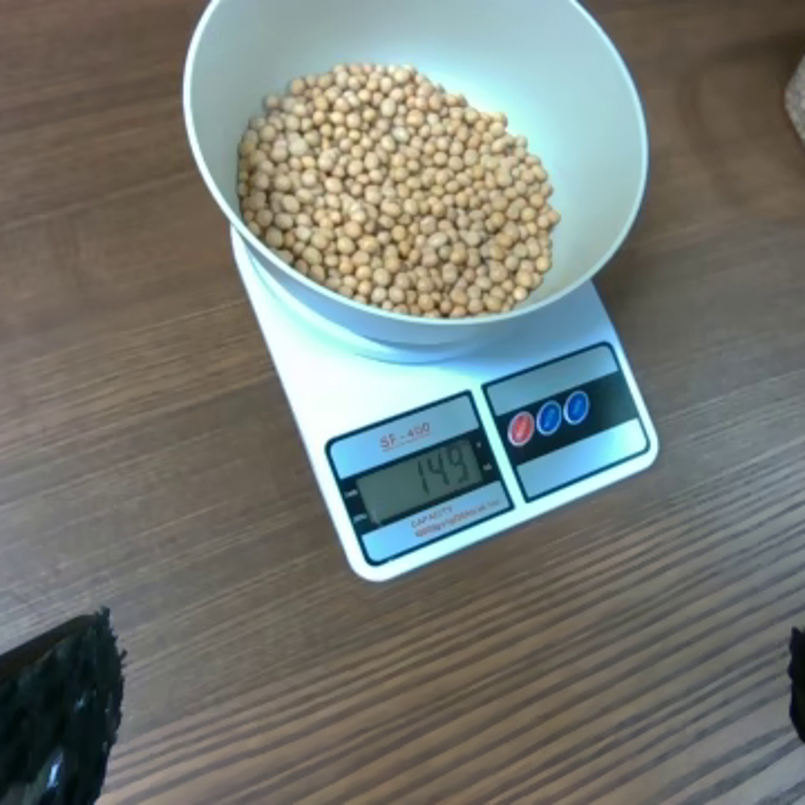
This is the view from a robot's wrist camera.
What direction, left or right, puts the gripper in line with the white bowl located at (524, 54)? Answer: right
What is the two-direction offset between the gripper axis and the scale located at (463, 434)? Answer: 5 mm to the left and 79 mm down
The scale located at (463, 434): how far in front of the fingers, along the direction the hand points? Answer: 207 mm
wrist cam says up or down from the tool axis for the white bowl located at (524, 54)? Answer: up
